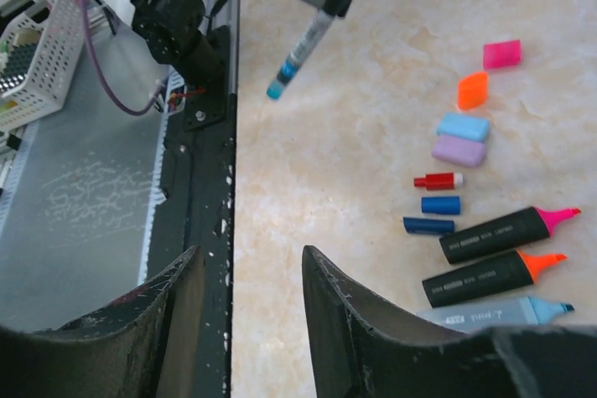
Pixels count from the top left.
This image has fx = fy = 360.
The small blue pen cap at (444, 205) sits on which side of the fingers, left or right?
(a) right (b) left
a
how far left-right is the orange block relative to the hand
(a) right by 0.20 metres (b) left by 0.20 metres
a
After going 0.49 metres forward, am I still short of the orange block?
(a) No (b) Yes
a
